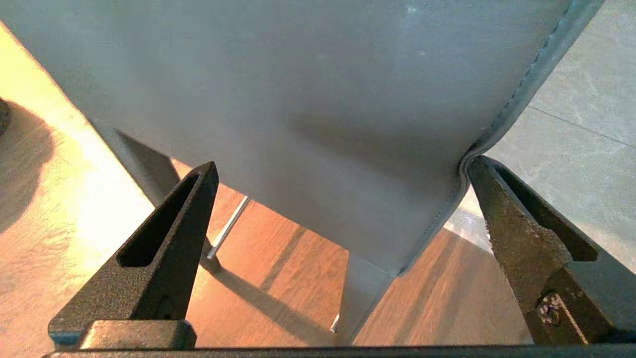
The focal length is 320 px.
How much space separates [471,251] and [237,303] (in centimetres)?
57.9

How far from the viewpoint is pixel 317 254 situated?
78.1 cm

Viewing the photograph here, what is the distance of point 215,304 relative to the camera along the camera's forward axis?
72.5 cm

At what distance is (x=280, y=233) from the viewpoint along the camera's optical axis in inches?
31.93

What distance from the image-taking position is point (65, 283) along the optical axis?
0.769 metres

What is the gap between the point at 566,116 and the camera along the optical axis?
1.055 metres

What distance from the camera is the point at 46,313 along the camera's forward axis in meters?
0.731

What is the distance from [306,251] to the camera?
786 mm

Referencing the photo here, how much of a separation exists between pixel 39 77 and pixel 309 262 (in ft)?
4.162

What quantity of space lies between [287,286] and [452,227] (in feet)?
1.470

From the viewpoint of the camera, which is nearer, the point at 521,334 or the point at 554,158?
the point at 521,334

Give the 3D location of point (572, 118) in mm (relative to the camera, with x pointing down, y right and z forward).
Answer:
(-205, 833, 1052)

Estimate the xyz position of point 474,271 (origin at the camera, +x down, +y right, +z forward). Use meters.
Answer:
(0.221, 0.372, 0.770)

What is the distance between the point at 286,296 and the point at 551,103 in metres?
1.081

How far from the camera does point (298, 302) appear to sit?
0.723 m

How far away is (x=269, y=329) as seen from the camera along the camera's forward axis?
0.694 metres

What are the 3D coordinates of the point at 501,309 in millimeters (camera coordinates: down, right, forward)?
(292, 411, 722)

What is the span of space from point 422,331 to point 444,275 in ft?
0.471

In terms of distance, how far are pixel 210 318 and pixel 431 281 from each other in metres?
0.515
